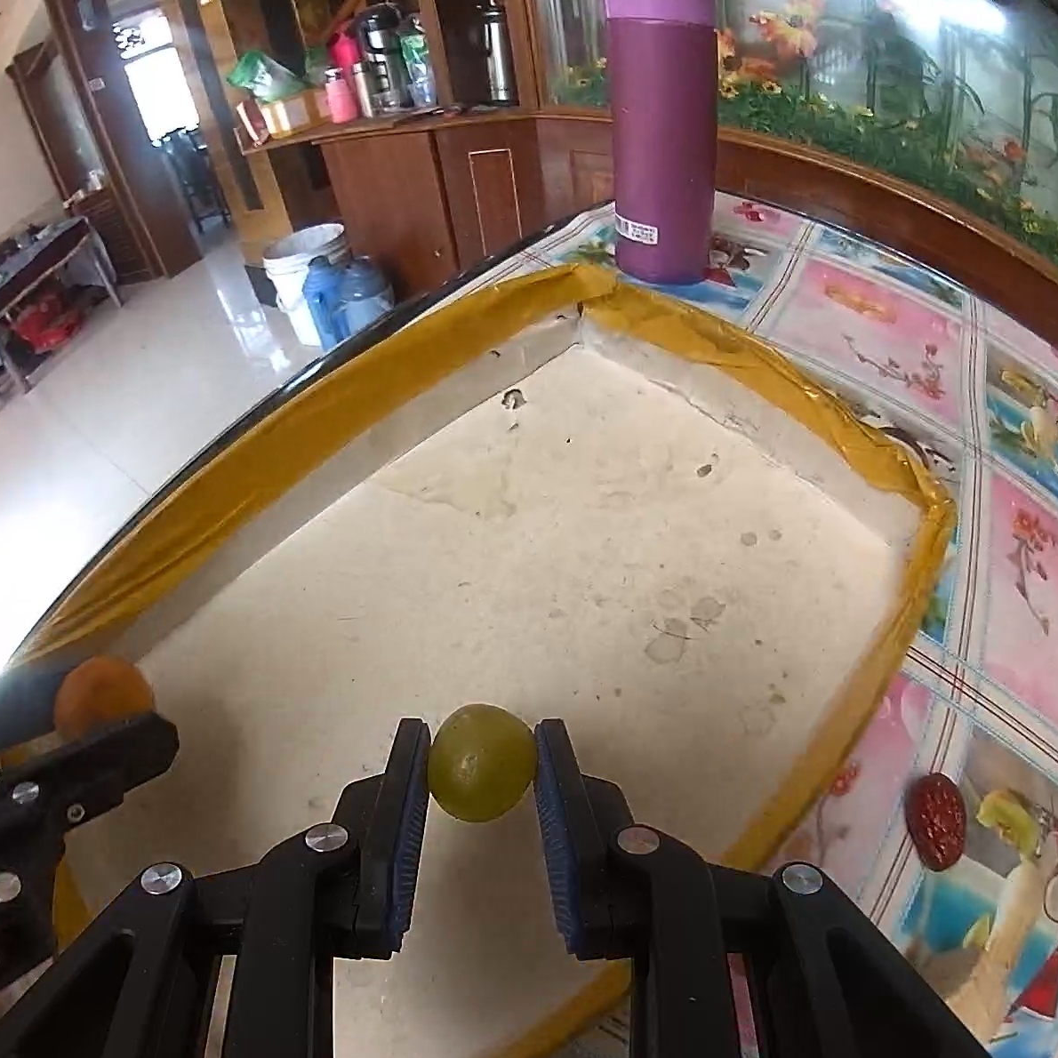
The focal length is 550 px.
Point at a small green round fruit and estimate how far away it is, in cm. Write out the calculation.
Location: (484, 761)
Opposite edges: (433, 736), (525, 791)
Span in the image = √((525 - 433)² + (791 - 736)²) = 107 px
Physical span ≈ 2.3 cm
Distance = focal length × physical span / span in the image = 550 × 2.3 / 107 = 11.8 cm
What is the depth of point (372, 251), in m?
1.356
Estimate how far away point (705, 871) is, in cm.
6.8
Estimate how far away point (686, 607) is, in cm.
16.5
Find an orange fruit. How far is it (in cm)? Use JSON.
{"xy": [100, 693], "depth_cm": 12.2}
